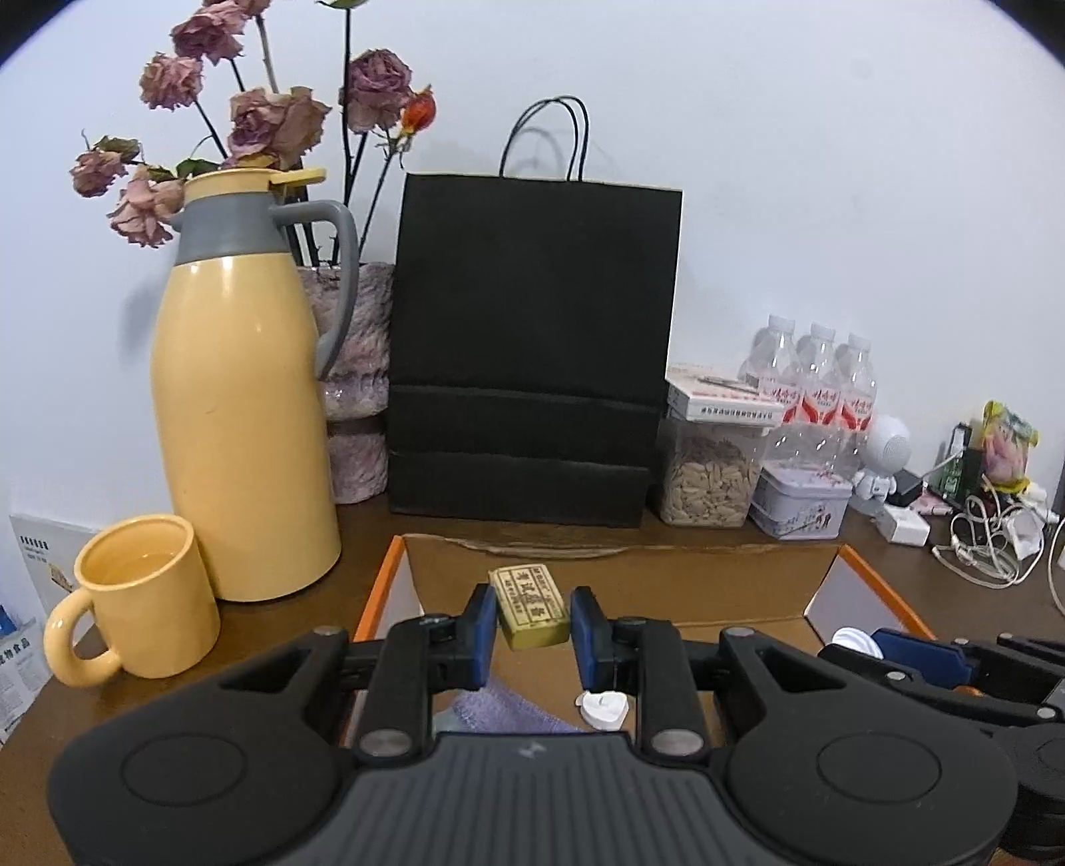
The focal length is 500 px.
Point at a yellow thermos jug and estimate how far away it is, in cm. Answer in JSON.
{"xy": [240, 414], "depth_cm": 28.3}
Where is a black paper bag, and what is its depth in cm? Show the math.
Pixel: (533, 347)
Endpoints: (390, 338), (666, 360)
Size in the image = sqrt((666 - 390)**2 + (360 - 338)**2) = 277 px
Actual size ~ 25.3 cm
Depth = focal length * actual size / size in the image = 500 * 25.3 / 277 = 45.7 cm
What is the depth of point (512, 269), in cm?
40.6
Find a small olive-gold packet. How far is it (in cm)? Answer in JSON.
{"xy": [530, 605], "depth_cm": 14.9}
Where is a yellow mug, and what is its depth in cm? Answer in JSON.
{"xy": [144, 600], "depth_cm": 22.0}
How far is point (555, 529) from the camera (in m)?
0.48
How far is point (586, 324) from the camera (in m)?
0.42
